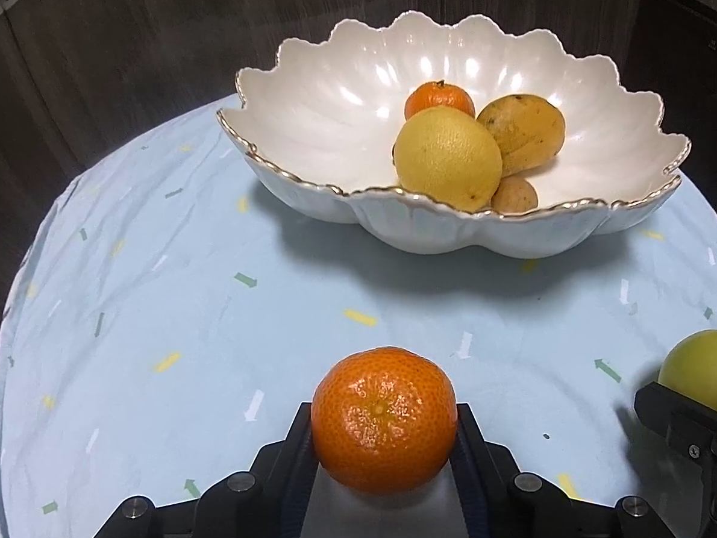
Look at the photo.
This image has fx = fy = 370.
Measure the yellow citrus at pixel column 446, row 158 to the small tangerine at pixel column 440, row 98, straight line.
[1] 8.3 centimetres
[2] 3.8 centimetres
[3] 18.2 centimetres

[1] 8.3 centimetres

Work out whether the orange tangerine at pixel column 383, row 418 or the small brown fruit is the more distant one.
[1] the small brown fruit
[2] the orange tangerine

[1] the small brown fruit

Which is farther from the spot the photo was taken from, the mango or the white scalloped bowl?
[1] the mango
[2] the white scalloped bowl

[2] the white scalloped bowl

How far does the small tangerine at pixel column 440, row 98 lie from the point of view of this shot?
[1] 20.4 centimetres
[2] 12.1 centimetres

[1] 20.4 centimetres

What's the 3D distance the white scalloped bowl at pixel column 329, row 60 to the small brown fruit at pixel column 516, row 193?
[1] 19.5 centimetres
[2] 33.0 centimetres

[1] 19.5 centimetres

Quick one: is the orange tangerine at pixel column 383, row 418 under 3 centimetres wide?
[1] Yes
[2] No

[2] No

